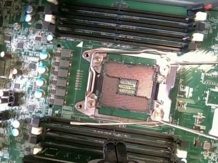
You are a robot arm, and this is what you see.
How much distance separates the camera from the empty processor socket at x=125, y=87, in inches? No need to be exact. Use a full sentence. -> The camera sees the empty processor socket at x=125, y=87 at a depth of 8 in.
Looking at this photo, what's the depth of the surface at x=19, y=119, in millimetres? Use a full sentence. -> The surface at x=19, y=119 appears at a camera distance of 210 mm.
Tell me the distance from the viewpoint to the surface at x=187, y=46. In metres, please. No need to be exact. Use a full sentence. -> Looking through the camera, the surface at x=187, y=46 is about 0.20 m away.
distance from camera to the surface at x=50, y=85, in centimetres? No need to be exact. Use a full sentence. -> Measured from the camera, the surface at x=50, y=85 is 21 cm away.
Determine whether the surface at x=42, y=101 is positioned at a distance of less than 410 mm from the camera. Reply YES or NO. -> YES.
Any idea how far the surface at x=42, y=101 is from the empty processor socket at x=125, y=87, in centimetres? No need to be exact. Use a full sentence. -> distance from the surface at x=42, y=101 to the empty processor socket at x=125, y=87 is roughly 9 cm
